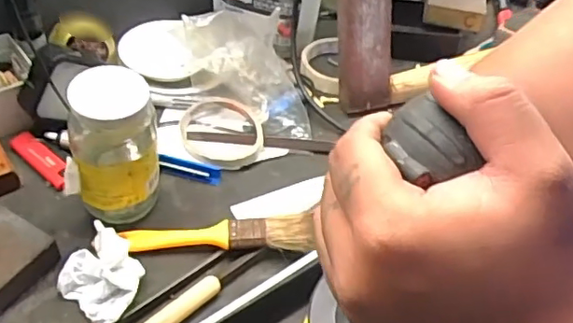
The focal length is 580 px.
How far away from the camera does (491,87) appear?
215 millimetres

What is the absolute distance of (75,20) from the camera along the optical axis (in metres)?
0.608

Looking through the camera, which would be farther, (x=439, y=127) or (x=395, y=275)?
(x=439, y=127)

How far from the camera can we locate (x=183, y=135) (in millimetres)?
606

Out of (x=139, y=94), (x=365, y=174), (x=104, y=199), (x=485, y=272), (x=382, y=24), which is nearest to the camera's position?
(x=485, y=272)

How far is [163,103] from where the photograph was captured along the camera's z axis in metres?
0.633

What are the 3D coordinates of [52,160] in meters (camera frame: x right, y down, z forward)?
(-0.227, -0.001, 0.560)

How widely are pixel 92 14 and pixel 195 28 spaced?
0.117 m

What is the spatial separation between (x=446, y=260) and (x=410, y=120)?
2.55 inches

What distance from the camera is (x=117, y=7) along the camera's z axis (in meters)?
0.646

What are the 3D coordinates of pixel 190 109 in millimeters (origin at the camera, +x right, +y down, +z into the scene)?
(-102, -55, 616)

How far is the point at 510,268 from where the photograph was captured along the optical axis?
0.203 meters

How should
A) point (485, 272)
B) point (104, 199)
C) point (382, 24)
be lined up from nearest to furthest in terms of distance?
point (485, 272) < point (104, 199) < point (382, 24)

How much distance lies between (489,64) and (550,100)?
0.039 meters

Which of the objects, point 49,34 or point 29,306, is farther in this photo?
point 49,34

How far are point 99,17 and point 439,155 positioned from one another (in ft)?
1.671

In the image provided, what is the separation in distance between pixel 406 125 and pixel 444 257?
62mm

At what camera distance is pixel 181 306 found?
0.461 metres

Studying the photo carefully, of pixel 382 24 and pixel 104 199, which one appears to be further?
pixel 382 24

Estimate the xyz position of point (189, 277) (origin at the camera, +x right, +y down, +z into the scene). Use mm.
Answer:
(-81, 98, 486)

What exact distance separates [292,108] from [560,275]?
437mm

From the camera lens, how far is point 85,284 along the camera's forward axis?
47.1 cm

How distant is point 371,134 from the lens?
0.820 ft
